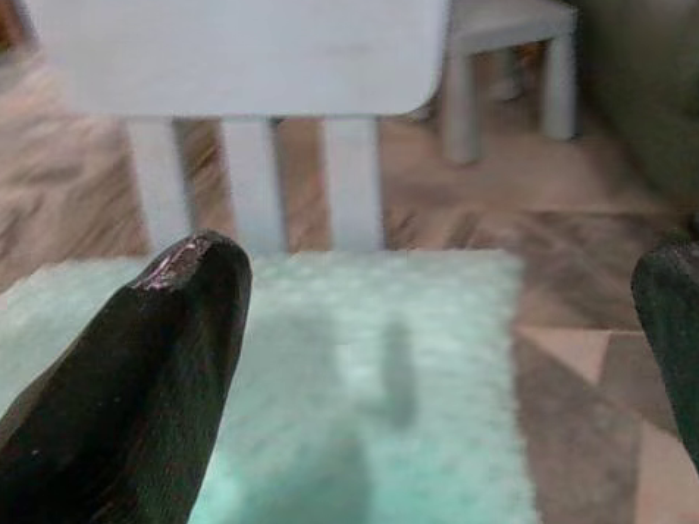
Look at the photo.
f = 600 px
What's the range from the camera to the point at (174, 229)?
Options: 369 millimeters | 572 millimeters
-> 572 millimeters
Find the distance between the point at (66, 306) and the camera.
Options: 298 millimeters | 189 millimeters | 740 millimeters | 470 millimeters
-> 470 millimeters
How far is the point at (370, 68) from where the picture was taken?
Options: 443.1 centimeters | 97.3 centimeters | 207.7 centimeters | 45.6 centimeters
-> 45.6 centimeters
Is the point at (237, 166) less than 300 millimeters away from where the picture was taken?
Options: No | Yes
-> No
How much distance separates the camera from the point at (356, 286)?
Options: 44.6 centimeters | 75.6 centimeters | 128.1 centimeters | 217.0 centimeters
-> 44.6 centimeters
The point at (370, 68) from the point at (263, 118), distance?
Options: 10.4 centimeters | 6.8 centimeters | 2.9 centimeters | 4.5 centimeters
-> 10.4 centimeters
